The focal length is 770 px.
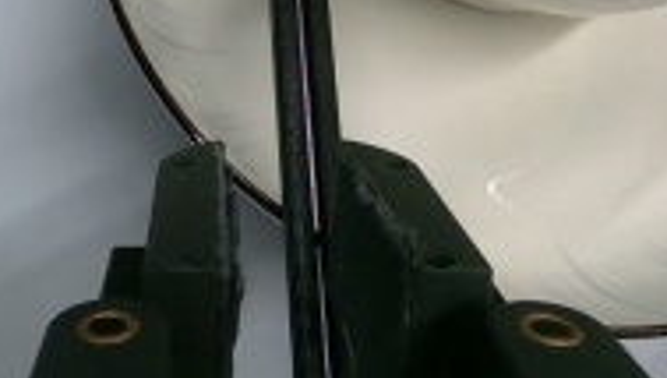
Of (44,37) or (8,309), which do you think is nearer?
(8,309)

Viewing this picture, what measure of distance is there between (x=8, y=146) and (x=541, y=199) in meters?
0.116

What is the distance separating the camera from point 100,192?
6.07 inches

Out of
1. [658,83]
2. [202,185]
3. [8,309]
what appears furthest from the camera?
[658,83]

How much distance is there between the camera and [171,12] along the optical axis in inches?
6.34

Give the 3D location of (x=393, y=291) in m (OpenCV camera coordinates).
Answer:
(0.006, 0.010, 0.081)

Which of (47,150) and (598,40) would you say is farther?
(598,40)

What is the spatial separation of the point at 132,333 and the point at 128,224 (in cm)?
8.9

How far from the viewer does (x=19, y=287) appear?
14.1 centimetres

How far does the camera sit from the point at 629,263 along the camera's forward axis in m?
0.169

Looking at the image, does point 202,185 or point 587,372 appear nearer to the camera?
point 587,372

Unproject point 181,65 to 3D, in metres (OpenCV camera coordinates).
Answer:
(-0.032, -0.026, 0.155)

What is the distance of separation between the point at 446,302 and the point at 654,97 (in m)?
0.143

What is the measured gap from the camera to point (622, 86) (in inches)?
7.87

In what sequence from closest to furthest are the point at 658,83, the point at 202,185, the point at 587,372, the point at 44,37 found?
the point at 587,372
the point at 202,185
the point at 44,37
the point at 658,83

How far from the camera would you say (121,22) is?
0.434 ft

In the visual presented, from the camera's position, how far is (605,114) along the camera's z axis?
0.637 ft

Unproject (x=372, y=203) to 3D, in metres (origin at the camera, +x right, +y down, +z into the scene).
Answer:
(0.004, 0.002, 0.089)

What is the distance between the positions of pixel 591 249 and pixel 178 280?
0.119 metres

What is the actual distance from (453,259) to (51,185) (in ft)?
0.331

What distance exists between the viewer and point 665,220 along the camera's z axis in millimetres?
180

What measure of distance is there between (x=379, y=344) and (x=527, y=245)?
0.298 feet

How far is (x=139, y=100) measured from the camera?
0.167 metres
